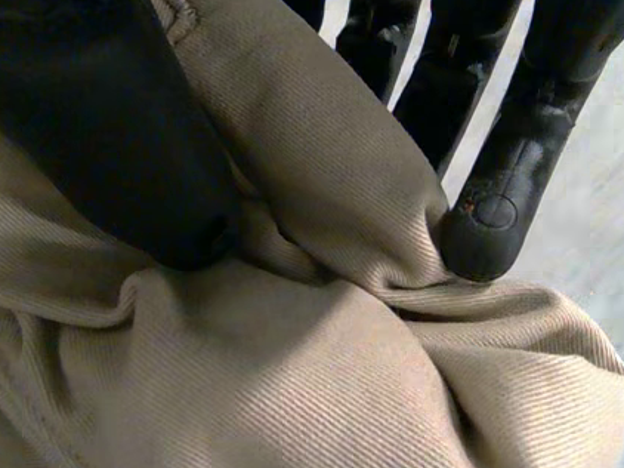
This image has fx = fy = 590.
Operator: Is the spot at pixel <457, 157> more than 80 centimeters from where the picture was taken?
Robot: no
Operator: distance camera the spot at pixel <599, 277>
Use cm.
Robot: 44.8 centimeters
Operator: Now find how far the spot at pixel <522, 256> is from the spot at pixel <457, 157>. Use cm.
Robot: 9.2 centimeters
